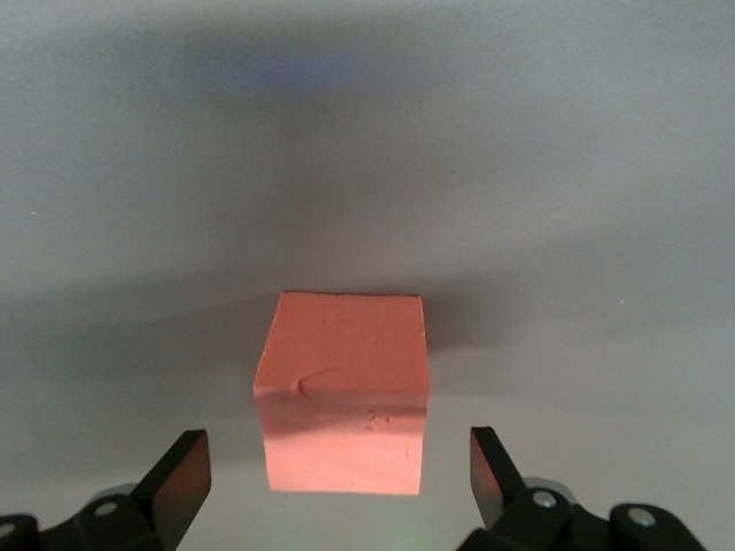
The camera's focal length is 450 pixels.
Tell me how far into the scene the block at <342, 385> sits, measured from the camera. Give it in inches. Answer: ~6.1 inches
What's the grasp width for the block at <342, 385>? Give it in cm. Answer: ~6.0 centimeters
